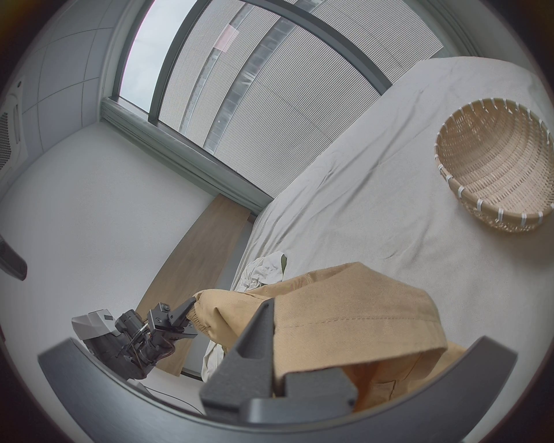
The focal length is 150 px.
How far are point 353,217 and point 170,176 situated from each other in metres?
1.654

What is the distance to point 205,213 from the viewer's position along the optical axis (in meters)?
1.260

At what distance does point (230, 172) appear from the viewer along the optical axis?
4.443ft

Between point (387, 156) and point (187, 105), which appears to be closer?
point (387, 156)

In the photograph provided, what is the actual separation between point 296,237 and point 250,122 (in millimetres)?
1036

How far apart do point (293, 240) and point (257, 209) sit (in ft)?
3.131

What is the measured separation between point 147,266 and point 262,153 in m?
1.272

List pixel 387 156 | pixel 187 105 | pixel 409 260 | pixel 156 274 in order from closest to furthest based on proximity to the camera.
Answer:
pixel 409 260
pixel 387 156
pixel 156 274
pixel 187 105

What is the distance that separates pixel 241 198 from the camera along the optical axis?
4.783 ft

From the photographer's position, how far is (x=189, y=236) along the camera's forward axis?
3.506ft

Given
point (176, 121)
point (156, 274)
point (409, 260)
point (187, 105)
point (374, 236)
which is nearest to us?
point (409, 260)

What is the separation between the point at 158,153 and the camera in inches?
47.29

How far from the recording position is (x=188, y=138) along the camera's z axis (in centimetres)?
128.1

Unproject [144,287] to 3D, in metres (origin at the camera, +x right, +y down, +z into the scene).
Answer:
(-0.861, 0.429, 0.733)

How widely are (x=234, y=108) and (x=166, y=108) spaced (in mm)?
791

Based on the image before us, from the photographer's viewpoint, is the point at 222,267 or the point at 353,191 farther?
the point at 222,267

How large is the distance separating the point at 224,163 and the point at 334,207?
1261mm

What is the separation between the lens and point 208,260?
1.049m

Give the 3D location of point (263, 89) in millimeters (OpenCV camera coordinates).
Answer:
(-93, -986, 893)

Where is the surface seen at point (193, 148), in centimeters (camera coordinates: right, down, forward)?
(-82.7, -72.6, 128.2)

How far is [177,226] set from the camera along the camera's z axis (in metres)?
1.107

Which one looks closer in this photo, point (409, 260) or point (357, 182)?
point (409, 260)

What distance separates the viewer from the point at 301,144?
113.0 centimetres
